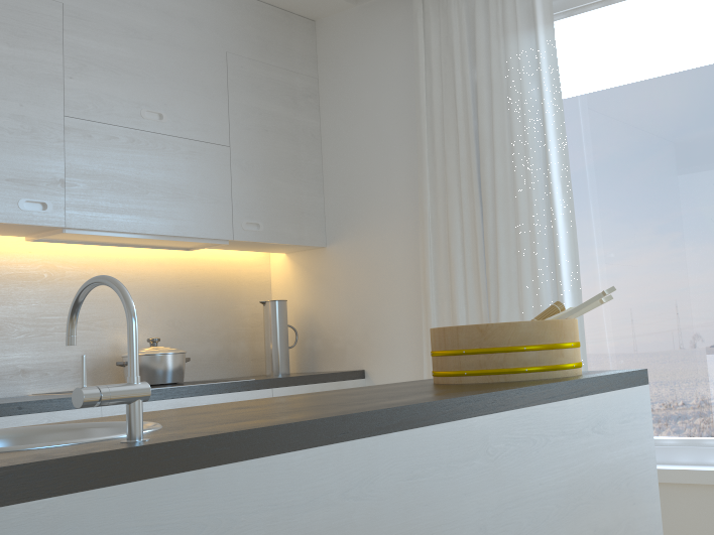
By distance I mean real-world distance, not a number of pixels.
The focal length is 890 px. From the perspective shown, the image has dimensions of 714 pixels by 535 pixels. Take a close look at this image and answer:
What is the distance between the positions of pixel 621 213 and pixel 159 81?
1.95m

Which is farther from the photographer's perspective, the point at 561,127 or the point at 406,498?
the point at 561,127

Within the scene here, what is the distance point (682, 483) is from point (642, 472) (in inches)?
44.5

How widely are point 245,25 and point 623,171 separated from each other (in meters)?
1.84

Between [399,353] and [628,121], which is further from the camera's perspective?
[399,353]

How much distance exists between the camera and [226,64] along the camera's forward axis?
157 inches

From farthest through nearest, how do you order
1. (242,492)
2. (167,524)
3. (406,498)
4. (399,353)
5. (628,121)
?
1. (399,353)
2. (628,121)
3. (406,498)
4. (242,492)
5. (167,524)

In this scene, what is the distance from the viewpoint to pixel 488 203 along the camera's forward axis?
3673 mm

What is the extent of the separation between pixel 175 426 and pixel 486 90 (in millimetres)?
2699

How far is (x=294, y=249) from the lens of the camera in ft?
14.4

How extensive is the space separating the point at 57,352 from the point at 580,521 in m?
2.45

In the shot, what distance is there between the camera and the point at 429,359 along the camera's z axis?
3.87 meters

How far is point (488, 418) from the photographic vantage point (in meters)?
1.66

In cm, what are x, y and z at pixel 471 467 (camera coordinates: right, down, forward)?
(21, 36, 160)

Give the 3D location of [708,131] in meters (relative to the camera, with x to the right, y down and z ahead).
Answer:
(1.33, -0.51, 3.27)

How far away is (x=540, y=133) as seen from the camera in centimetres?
361

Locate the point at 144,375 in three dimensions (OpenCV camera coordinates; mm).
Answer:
(-854, 434, 3700)

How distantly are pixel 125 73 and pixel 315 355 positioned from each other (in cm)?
162

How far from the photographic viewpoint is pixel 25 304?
141 inches

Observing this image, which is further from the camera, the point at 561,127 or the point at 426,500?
the point at 561,127

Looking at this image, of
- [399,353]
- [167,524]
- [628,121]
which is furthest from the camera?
[399,353]

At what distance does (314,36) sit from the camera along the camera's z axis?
4.47 meters

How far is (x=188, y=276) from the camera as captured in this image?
4213 mm
